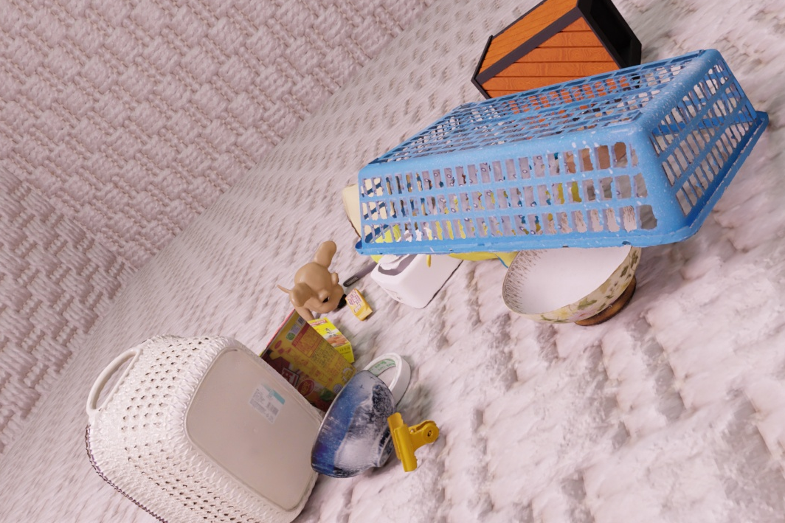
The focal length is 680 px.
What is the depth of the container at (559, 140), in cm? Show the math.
Edges: (362, 220), (765, 129)
Real size ≈ 41.0 cm
Size in the image = sqrt((765 - 362)^2 + (220 - 129)^2) = 413 px
Depth = focal length * real size / size in the image = 680 * 41.0 / 413 = 67.5 cm
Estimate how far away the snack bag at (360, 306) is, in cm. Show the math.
Edges: (350, 292), (367, 317)
Real size ≈ 4.6 cm
Size in the image = sqrt((367 - 350)^2 + (317 - 292)^2) = 30 px
Depth = focal length * real size / size in the image = 680 * 4.6 / 30 = 104.3 cm
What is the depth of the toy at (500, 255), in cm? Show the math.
Edges: (429, 265), (577, 183)
Real size ≈ 19.7 cm
Size in the image = sqrt((577 - 429)^2 + (265 - 183)^2) = 169 px
Depth = focal length * real size / size in the image = 680 * 19.7 / 169 = 79.3 cm
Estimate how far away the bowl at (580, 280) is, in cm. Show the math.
Edges: (501, 289), (636, 283)
Real size ≈ 12.4 cm
Size in the image = sqrt((636 - 501)^2 + (289 - 283)^2) = 135 px
Depth = focal length * real size / size in the image = 680 * 12.4 / 135 = 62.5 cm
